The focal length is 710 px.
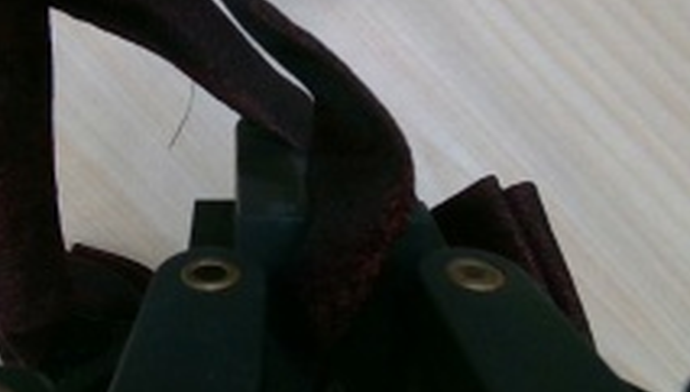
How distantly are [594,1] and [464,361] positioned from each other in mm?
193

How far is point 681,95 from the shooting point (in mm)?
239

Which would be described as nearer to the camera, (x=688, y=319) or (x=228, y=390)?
(x=228, y=390)

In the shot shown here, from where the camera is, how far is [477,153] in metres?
0.213

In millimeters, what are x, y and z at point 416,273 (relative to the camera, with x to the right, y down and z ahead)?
(7, 8, 78)

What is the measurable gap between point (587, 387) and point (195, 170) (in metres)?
0.137

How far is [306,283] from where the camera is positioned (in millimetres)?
84

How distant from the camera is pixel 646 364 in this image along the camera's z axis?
23.0 cm

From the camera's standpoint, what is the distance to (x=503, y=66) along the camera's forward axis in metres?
0.217

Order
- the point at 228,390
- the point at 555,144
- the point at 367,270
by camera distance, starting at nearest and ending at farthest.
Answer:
1. the point at 228,390
2. the point at 367,270
3. the point at 555,144

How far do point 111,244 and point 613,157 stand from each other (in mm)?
152

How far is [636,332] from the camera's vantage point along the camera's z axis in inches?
9.04

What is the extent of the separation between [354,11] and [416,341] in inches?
5.51

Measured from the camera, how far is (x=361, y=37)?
20.1 cm

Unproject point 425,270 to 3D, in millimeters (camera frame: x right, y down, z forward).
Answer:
(8, 8, 78)

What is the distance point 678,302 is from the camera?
23.5cm

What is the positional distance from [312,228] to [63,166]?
10.9cm

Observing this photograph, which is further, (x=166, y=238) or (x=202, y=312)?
(x=166, y=238)

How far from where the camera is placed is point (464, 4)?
213mm

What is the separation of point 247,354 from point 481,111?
16.3 centimetres

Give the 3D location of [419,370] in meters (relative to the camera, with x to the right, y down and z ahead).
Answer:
(0.007, 0.018, 0.079)

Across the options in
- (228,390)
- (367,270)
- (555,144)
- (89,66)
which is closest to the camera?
(228,390)

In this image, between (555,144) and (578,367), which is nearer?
(578,367)
